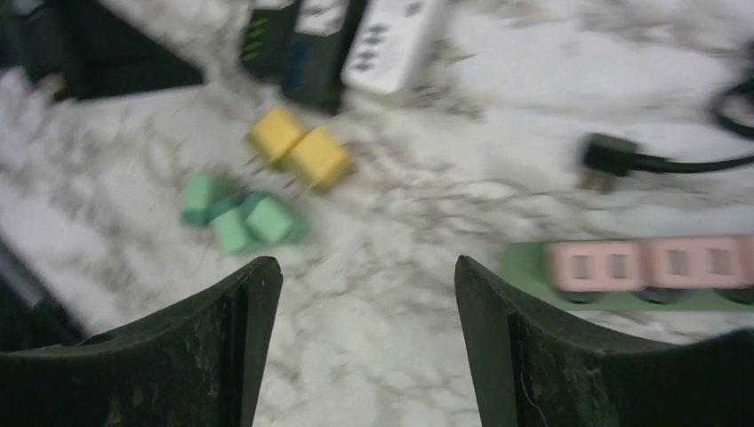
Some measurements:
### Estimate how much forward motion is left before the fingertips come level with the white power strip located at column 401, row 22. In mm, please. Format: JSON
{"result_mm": 223}

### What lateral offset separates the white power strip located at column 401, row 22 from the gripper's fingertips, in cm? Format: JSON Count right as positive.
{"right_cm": 2.3}

